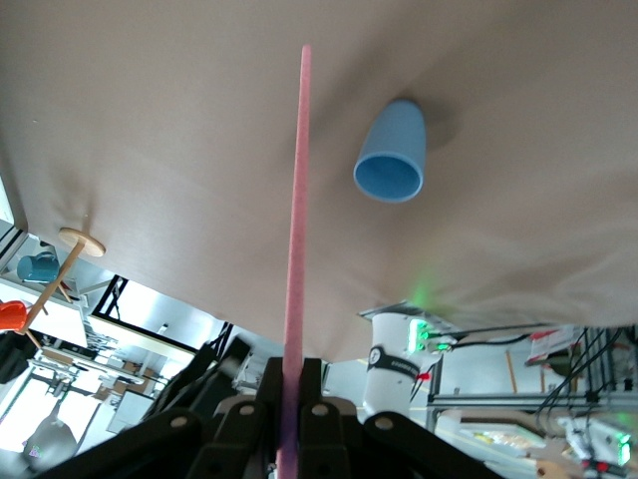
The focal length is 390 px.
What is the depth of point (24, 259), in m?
1.021
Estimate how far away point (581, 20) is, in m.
0.343
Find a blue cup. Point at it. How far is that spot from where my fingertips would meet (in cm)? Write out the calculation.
Where the fingertips would meet: at (296, 381), depth ≈ 16.4 cm
Blue cup: at (389, 169), depth ≈ 47.8 cm
Ahead = object depth - fingertip depth = 47.8 - 16.4 = 31.4 cm
Right of the fingertips ≈ 9.5 cm
Down from the fingertips ≈ -14.9 cm
Straight-line distance = sqrt(ahead^2 + right^2 + down^2) = sqrt(31.4^2 + 9.5^2 + (-14.9)^2) = 36.0 cm
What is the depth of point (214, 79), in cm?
50.7
